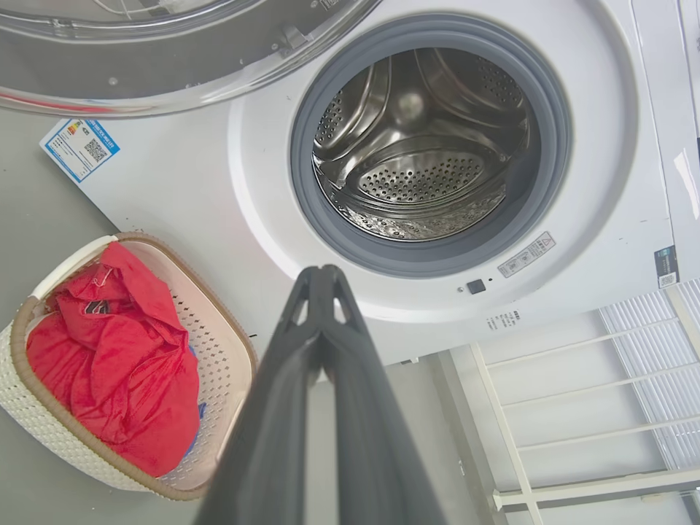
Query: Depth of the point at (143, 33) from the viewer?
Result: About 9.9in.
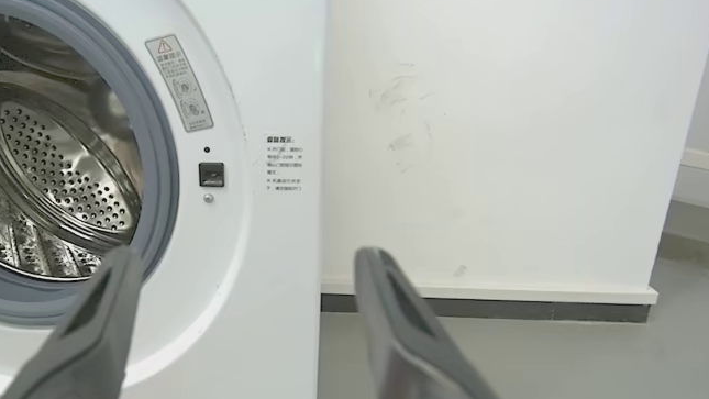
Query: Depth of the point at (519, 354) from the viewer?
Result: About 42.7in.
